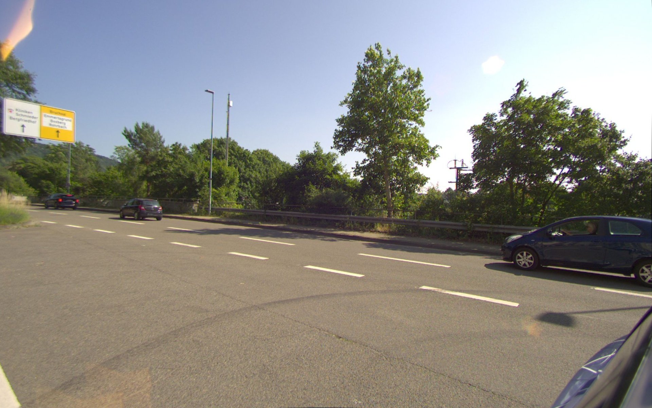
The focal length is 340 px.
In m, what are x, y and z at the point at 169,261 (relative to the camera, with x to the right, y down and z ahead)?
(-3.55, 1.38, 7.88)

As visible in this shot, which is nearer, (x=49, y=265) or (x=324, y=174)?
(x=49, y=265)

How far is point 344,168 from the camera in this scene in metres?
24.9

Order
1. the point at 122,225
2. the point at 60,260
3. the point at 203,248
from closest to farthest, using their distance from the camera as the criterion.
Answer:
the point at 60,260, the point at 203,248, the point at 122,225

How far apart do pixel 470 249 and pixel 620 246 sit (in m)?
5.17

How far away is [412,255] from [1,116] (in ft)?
88.2

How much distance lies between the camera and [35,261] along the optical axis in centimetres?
726

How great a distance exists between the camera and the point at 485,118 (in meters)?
15.8

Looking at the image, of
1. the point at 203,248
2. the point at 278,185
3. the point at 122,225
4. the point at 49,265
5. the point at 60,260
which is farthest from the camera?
the point at 278,185

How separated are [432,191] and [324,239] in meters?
6.41

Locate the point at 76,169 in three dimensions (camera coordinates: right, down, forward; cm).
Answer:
(-3349, -405, 4612)

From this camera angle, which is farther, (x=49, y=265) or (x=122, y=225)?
(x=122, y=225)

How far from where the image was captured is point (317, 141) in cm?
2424

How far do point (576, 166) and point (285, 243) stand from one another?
11.7 metres

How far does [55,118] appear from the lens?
2406 cm

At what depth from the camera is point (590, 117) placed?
1351 cm

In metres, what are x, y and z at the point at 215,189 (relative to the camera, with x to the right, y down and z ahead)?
(-9.28, -0.86, 29.39)

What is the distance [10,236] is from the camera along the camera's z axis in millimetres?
11340

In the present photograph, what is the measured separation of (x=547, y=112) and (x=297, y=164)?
1542 centimetres

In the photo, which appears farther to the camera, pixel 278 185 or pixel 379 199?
pixel 278 185

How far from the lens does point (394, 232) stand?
56.0 ft

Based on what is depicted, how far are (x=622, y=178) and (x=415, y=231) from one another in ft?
26.7

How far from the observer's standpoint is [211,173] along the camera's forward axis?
2822 centimetres
